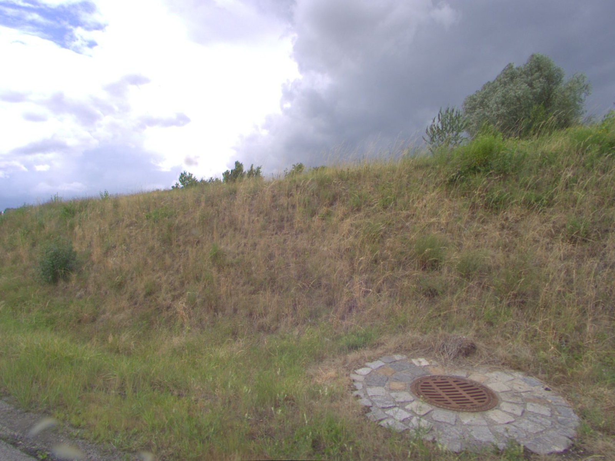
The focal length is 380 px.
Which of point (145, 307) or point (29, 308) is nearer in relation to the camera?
point (145, 307)

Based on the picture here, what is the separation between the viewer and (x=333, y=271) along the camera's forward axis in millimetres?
7150

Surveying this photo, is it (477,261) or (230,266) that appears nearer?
(477,261)

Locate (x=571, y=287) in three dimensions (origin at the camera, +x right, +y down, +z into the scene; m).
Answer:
(3.62, 0.76, 5.43)

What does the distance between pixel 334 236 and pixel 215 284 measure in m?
2.69

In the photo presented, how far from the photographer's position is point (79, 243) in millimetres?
12092

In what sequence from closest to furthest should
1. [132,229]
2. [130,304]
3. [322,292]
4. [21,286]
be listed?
[322,292] → [130,304] → [21,286] → [132,229]

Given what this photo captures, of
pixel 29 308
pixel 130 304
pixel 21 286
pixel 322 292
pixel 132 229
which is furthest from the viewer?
pixel 132 229

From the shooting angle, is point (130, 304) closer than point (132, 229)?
Yes

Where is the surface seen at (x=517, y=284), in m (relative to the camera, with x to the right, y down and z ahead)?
(2.92, 0.73, 5.46)

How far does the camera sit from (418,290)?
6.05 m

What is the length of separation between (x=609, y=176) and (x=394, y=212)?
3.74m

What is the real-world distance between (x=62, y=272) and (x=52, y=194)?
9943 millimetres

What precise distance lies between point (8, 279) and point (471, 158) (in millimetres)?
13155

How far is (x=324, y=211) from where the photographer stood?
9.04 meters

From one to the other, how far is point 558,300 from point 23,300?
11395 millimetres

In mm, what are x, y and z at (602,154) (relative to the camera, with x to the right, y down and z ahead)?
(5800, -1437, 7857)

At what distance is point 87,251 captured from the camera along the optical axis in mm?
11665

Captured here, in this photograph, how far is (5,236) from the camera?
15921 mm

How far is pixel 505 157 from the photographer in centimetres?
834

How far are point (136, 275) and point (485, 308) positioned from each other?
7739 mm

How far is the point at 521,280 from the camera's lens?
18.1 ft

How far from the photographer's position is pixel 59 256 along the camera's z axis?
1044cm
